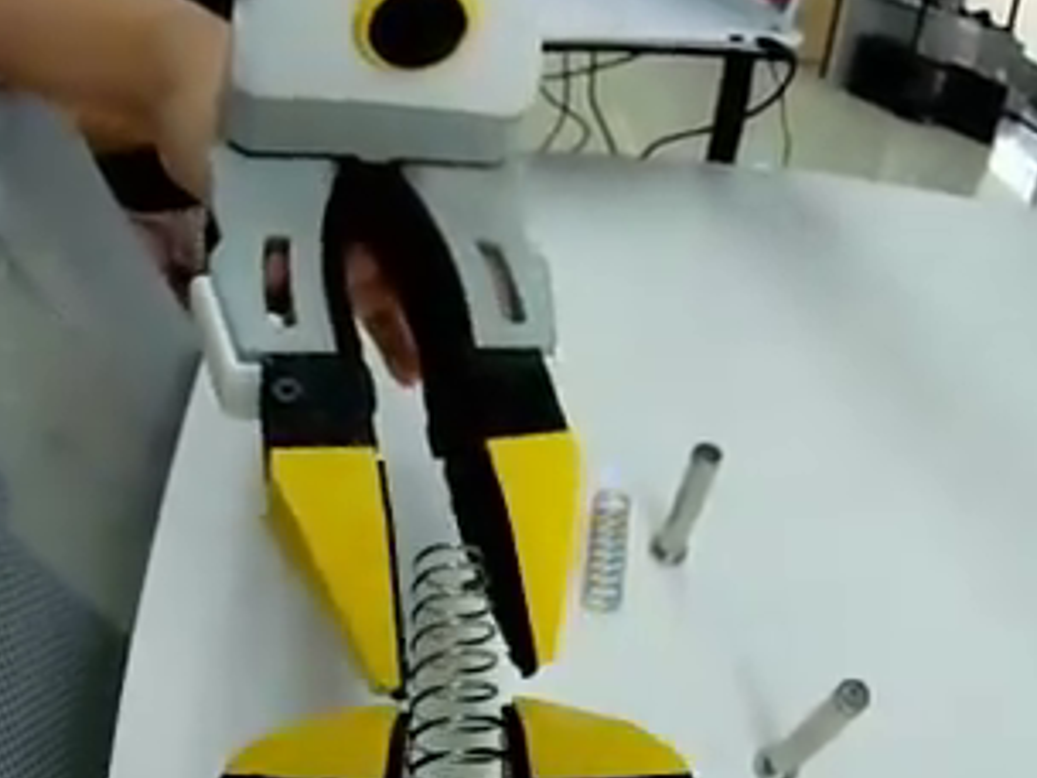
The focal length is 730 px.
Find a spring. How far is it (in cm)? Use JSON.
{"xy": [451, 694], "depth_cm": 12.6}
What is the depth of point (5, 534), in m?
0.225
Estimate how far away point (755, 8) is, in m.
0.459
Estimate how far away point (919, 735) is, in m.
0.206
